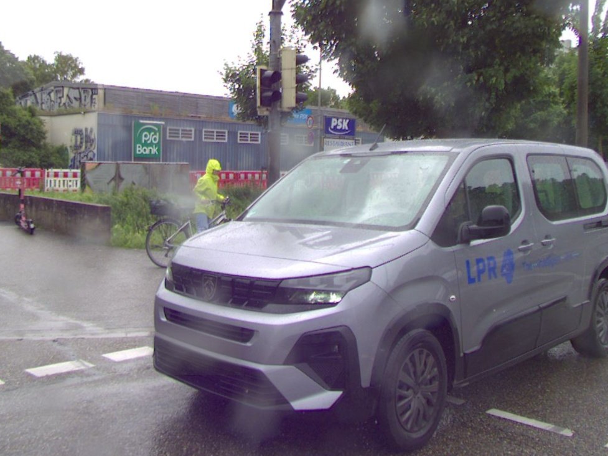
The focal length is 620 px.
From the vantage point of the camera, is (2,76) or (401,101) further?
(2,76)

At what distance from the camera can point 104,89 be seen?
36467 mm

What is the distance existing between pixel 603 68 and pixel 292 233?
23628mm

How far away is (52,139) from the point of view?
3730 centimetres

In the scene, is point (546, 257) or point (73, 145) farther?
point (73, 145)

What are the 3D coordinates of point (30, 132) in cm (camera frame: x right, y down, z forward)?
(-1518, -508, 3235)

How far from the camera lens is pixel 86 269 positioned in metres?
8.66

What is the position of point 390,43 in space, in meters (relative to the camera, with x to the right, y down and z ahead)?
(1.95, -4.05, 14.29)

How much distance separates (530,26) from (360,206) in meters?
10.3

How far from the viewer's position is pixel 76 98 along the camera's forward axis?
37597mm

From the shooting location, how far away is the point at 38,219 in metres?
11.9

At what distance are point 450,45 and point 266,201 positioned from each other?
11.0 metres

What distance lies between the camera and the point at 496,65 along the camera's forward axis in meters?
15.9

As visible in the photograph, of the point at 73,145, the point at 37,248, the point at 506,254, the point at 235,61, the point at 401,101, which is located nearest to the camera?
the point at 506,254

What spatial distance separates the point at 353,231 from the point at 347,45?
465 inches

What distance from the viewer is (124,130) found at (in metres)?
35.1

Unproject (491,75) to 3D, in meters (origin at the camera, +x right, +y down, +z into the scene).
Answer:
(4.25, -3.40, 14.82)

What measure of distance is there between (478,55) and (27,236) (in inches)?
429

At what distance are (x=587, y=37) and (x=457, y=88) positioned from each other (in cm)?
1093

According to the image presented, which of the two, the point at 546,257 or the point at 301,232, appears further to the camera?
the point at 546,257

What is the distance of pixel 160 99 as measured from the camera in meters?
39.4

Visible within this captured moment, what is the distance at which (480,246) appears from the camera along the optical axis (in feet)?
13.7

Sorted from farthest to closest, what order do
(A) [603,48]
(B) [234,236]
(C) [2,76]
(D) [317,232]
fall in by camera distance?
1. (C) [2,76]
2. (A) [603,48]
3. (B) [234,236]
4. (D) [317,232]
